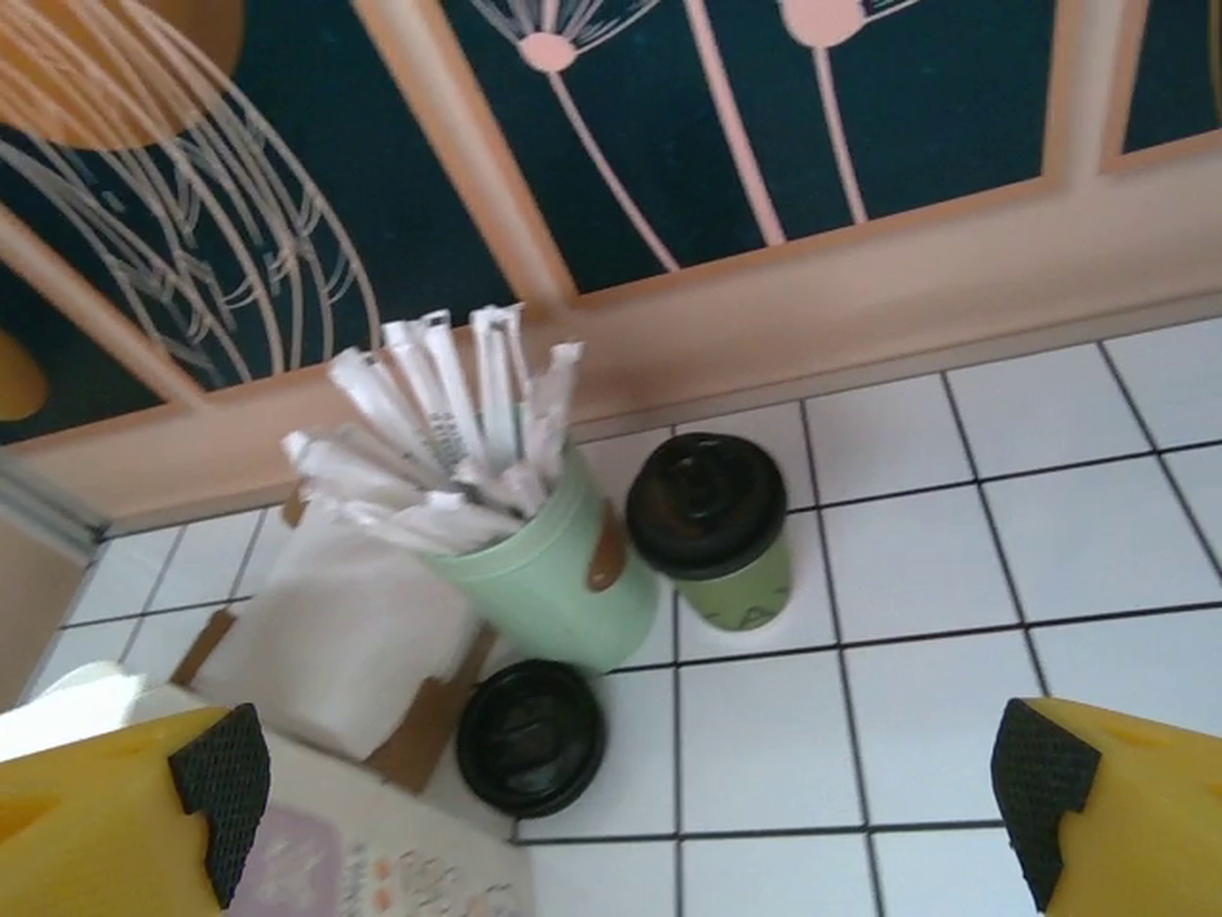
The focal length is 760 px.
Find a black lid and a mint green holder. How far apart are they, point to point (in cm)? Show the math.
Black lid: pixel (707, 497), depth ≈ 39.0 cm
Mint green holder: pixel (566, 587), depth ≈ 41.4 cm
Difference across the image ≈ 9.0 cm
Depth difference = 41.4 - 39.0 = 2.4 cm
Straight-line distance = √(difference across the image² + depth difference²) = √(9.0² + 2.4²) = 9.3 cm
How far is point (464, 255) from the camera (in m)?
0.526
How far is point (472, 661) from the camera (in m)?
0.503
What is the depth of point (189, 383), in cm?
64.1
